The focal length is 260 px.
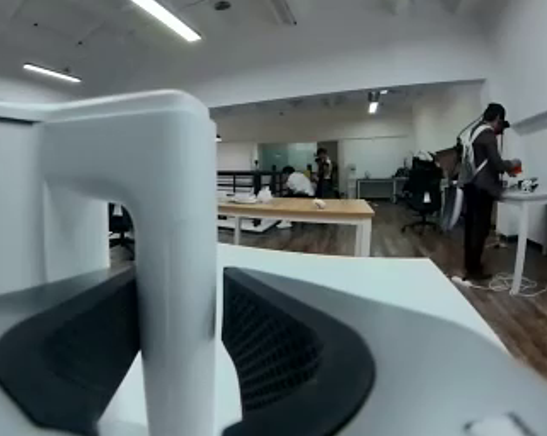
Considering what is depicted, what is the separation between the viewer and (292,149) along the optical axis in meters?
5.762

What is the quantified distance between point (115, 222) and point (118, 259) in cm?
38.8

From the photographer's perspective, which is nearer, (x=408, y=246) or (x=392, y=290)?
(x=392, y=290)

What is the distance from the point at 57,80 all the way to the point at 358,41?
5945 mm

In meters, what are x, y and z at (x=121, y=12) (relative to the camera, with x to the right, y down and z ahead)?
(-2.146, -3.079, 2.571)

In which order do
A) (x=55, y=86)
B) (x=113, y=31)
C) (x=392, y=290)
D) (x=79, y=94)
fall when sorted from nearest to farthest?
(x=392, y=290), (x=113, y=31), (x=55, y=86), (x=79, y=94)

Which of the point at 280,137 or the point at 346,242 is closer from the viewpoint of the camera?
the point at 346,242

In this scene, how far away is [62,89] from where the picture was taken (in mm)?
3801

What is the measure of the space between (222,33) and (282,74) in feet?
4.381

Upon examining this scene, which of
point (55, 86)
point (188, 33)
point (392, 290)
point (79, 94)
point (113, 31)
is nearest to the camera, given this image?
point (392, 290)

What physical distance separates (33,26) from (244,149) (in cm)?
508.5

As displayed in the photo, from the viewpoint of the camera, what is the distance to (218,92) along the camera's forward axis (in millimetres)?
3818

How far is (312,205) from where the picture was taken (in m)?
1.712

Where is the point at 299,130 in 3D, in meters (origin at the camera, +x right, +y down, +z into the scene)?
(0.636, -1.924, 5.710)

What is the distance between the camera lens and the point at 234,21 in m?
3.201

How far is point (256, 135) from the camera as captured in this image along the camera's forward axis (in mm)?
5595

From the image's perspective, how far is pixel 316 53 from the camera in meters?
3.316

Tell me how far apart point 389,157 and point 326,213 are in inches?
201.31

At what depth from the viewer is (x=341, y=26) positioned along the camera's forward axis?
312.0cm

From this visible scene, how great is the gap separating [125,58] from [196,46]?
1.837 m

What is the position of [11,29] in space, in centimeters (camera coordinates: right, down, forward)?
(-433.9, -303.6, 201.8)

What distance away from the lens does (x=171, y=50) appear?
3816 millimetres
